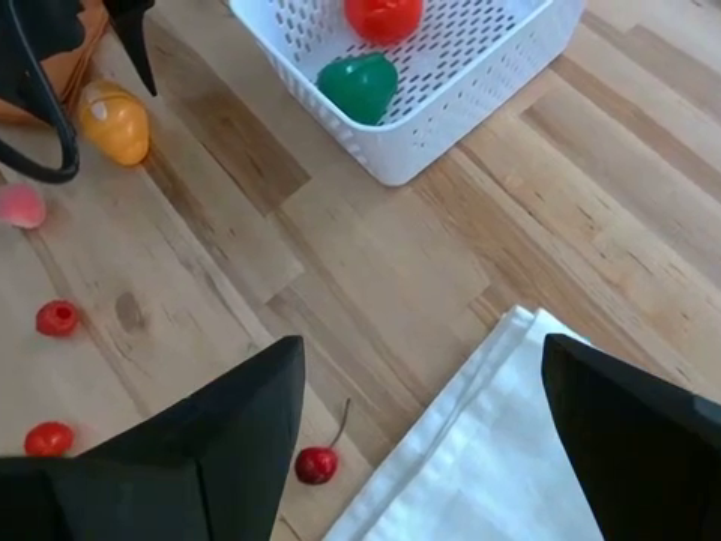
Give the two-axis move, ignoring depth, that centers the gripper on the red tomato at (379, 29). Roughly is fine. Left: 14 mm, up: 94 mm.
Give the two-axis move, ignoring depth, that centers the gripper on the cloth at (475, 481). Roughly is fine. Right: 38 mm, down: 140 mm.
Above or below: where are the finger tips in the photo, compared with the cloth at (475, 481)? Above.
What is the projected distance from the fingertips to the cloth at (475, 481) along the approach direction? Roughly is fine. 108 mm.
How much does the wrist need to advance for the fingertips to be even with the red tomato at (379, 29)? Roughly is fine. 271 mm.
